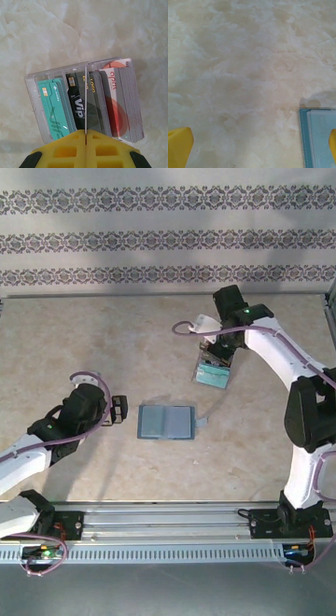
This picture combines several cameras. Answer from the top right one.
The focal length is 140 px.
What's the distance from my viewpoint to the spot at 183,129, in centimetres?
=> The depth of the spot at 183,129 is 8.8 cm.
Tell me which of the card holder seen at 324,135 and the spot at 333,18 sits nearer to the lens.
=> Of the card holder seen at 324,135 and the spot at 333,18, nearest the camera position is the card holder seen at 324,135.
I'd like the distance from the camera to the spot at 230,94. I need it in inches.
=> The camera sees the spot at 230,94 at a depth of 8.9 in.
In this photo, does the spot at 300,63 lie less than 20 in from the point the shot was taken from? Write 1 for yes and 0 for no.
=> 1
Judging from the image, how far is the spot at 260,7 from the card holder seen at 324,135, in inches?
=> Measured point to point, the spot at 260,7 and the card holder seen at 324,135 are 11.6 in apart.
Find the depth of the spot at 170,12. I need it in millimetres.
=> The spot at 170,12 lies at roughly 280 mm from the camera.
